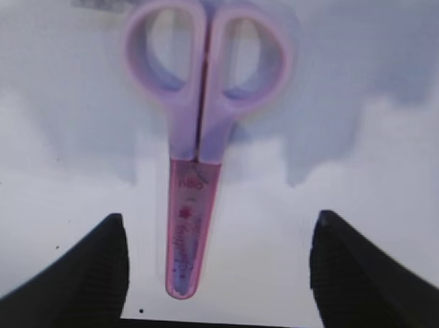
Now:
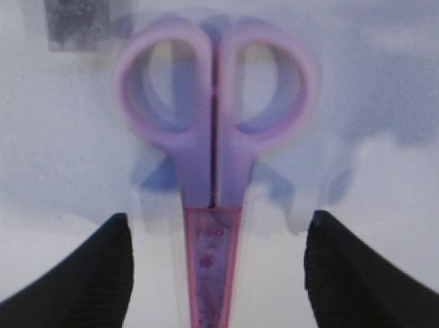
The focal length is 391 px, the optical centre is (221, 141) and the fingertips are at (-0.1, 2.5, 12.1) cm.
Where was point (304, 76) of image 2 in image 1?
[282, 53]
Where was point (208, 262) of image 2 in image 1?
[187, 213]
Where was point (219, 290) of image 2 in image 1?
[194, 241]
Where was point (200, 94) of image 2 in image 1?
[193, 59]
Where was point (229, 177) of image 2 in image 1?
[211, 135]
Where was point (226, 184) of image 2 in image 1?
[208, 141]
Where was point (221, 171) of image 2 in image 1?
[205, 129]
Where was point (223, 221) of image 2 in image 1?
[203, 176]
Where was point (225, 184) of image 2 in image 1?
[207, 141]
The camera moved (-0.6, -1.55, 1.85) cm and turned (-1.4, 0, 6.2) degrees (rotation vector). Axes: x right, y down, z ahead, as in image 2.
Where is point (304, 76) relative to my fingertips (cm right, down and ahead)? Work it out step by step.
In image 1: (282, 53)
Lens distortion: small
Corrected for the turn = (282, 53) rotated by (1.4, 0, -6.2) degrees = (272, 37)
Parallax in y = 37 - 76 = -39 px
Pixels from centre = 37 - 141 = -104 px
Depth = (focal length * move down - pixels from centre * move ahead) / parallax = (391 * (-1.55) - (-104) * 1.85) / (-39) = (-606.05 - (-192.4)) / (-39) = -413.65 / (-39) = 10.6 cm
Right of the camera = (x - centre x) * depth / focal length = (304 - 221) * 10.6 / 391 = 2.3 cm
Down from the camera = (y - centre y) * depth / focal length = (76 - 141) * 10.6 / 391 = -1.8 cm
From the fingertips = (right, down, depth) - fingertips = (2.3, -1.8, 10.6) - (-0.1, 2.5, 12.1) = (2.4, -4.3, -1.5) cm
If I closed now, would that point be between the fingertips? no
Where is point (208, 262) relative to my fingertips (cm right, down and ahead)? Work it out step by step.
In image 1: (187, 213)
Lens distortion: small
Corrected for the turn = (187, 213) rotated by (1.4, 0, -6.2) degrees = (195, 206)
Parallax in y = 206 - 262 = -56 px
Pixels from centre = 206 - 141 = 65 px
Depth = (focal length * move down - pixels from centre * move ahead) / parallax = (391 * (-1.55) - 65 * 1.85) / (-56) = (-606.05 - 120.25) / (-56) = -726.3 / (-56) = 13.0 cm
Right of the camera = (x - centre x) * depth / focal length = (208 - 221) * 13.0 / 391 = -0.4 cm
Down from the camera = (y - centre y) * depth / focal length = (262 - 141) * 13.0 / 391 = 4.0 cm
From the fingertips = (right, down, depth) - fingertips = (-0.4, 4.0, 13.0) - (-0.1, 2.5, 12.1) = (-0.3, 1.5, 0.9) cm
If I closed now, would that point be between the fingertips? maybe
